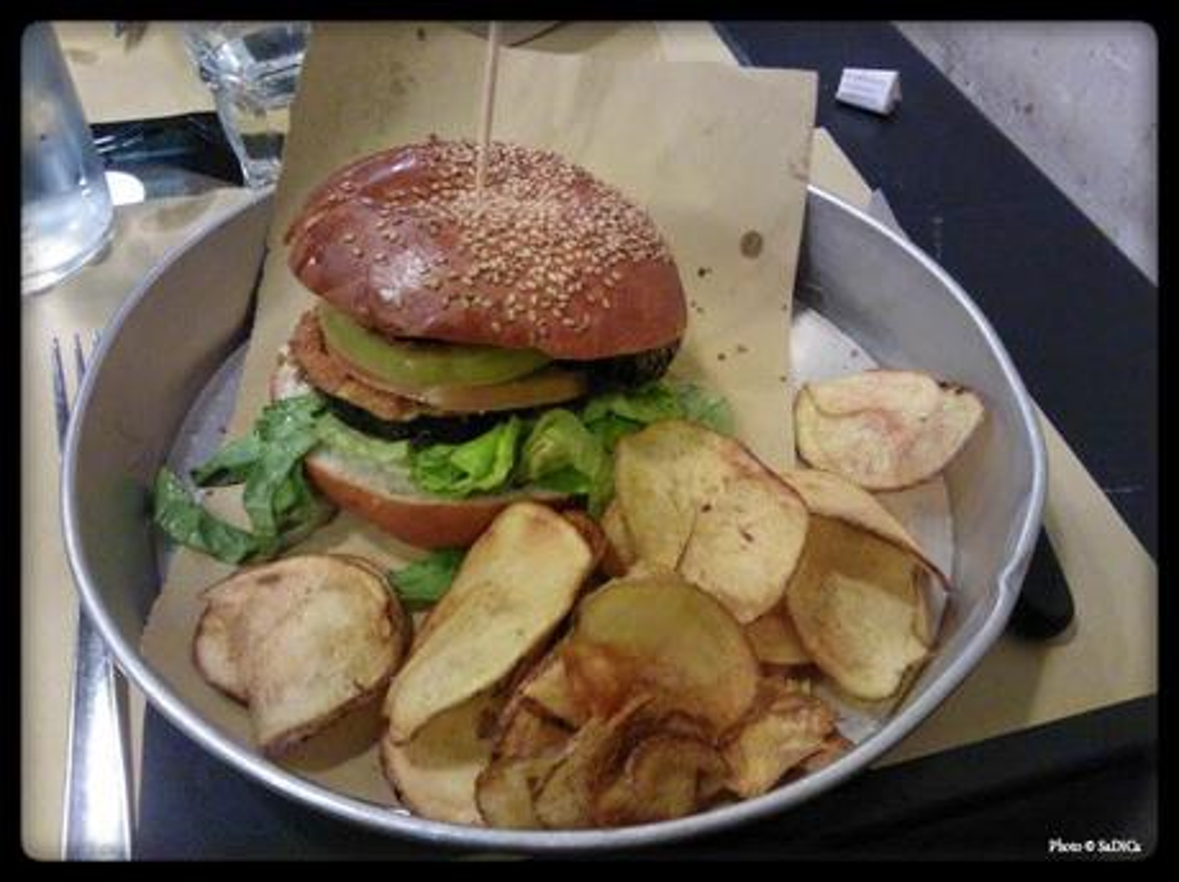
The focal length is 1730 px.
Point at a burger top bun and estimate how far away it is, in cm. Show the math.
Pixel: (488, 252)
Endpoints: (298, 216), (683, 288)
Span in the image = √((683 − 298)² + (288 − 216)²) = 392 px
Real span ≈ 10.8 cm
Distance = focal length × real span / span in the image = 1730 × 10.8 / 392 = 47.7 cm
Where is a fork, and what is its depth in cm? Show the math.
Pixel: (93, 711)
Endpoints: (78, 337), (103, 855)
Span in the image = √((103 − 78)² + (855 − 337)²) = 519 px
Real span ≈ 13.3 cm
Distance = focal length × real span / span in the image = 1730 × 13.3 / 519 = 44.3 cm
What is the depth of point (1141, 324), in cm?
59.2
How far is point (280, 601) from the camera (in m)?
0.455
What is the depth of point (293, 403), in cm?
50.3
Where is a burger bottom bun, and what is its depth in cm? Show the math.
Pixel: (401, 490)
Endpoints: (270, 391), (565, 506)
Span in the image = √((565 − 270)² + (506 − 391)²) = 317 px
Real span ≈ 8.9 cm
Distance = focal length × real span / span in the image = 1730 × 8.9 / 317 = 48.6 cm
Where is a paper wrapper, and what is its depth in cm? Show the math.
Pixel: (621, 139)
Endpoints: (144, 647), (775, 70)
Span in the image = √((775 − 144)² + (647 − 70)²) = 855 px
Real span ≈ 27.4 cm
Distance = focal length × real span / span in the image = 1730 × 27.4 / 855 = 55.4 cm
